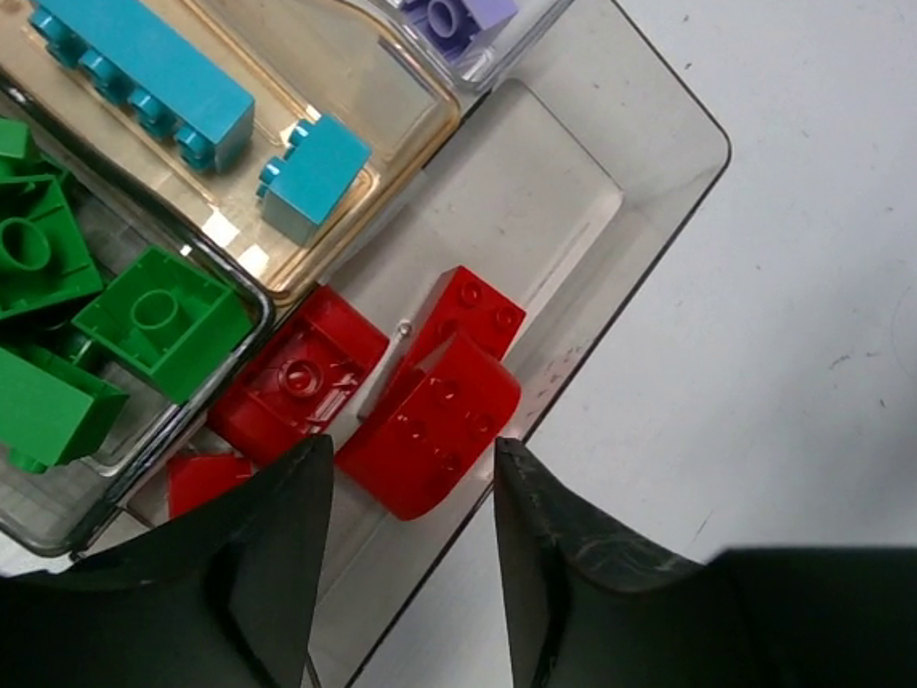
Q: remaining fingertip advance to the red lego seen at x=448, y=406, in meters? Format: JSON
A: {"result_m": 0.037}
